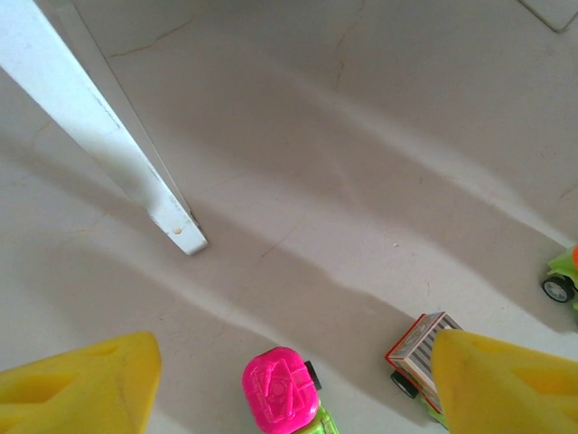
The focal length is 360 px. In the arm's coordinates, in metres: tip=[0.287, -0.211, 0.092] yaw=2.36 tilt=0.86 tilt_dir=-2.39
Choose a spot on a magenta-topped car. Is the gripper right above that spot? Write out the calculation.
Magenta-topped car: pixel (282, 391)
Going straight down, the gripper lands at: (290, 355)
Offset right in the picture ≈ -0.004 m
Offset up in the picture ≈ -0.012 m
Picture right, in the arm's axes = (cos(yaw), sin(yaw)) = (cos(2.36), sin(2.36)) = (-0.710, 0.704)
Picture up, in the arm's axes = (-sin(yaw), cos(yaw)) = (-0.704, -0.710)
Move = offset right · picture right + offset up · picture up = -0.004 · (-0.710, 0.704) + (-0.012) · (-0.704, -0.710) = (0.011, 0.006) m
New position = tip + move = (0.287, -0.211) + (0.011, 0.006) = (0.298, -0.205) m
Length of the move = √(0.011² + 0.006²) = 0.013 m
Lined up (within 0.02 m)? 0.013 < 0.02, so yes
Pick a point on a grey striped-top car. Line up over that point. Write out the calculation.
Grey striped-top car: pixel (421, 351)
Going straight down, the gripper lands at: (290, 355)
Offset right in the picture ≈ 0.048 m
Offset up in the picture ≈ 0.001 m
Picture right, in the arm's axes = (cos(yaw), sin(yaw)) = (cos(2.36), sin(2.36)) = (-0.710, 0.704)
Picture up, in the arm's axes = (-sin(yaw), cos(yaw)) = (-0.704, -0.710)
Move = offset right · picture right + offset up · picture up = 0.048 · (-0.710, 0.704) + 0.001 · (-0.704, -0.710) = (-0.035, 0.033) m
New position = tip + move = (0.287, -0.211) + (-0.035, 0.033) = (0.252, -0.178) m
Length of the move = √((-0.035)² + 0.033²) = 0.048 m
Lined up before moving (within 0.02 m)? 0.048 ≥ 0.02, so no
